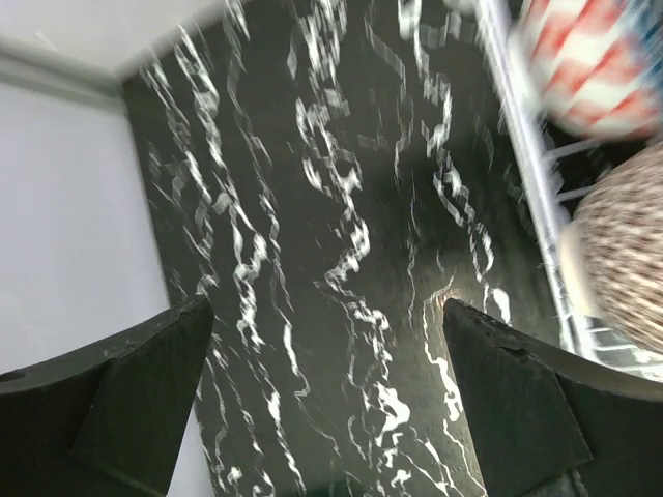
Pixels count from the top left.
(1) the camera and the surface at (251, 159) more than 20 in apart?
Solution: no
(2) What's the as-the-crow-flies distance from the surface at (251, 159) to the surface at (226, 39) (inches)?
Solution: That's roughly 4.8 in.
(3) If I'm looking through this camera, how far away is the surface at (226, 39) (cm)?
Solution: 39.7 cm from the camera.
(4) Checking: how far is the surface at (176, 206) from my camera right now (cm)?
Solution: That's 44.1 cm.
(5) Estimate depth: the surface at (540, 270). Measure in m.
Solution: Estimated at 0.294 m.
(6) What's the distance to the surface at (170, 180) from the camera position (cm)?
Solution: That's 44.2 cm.
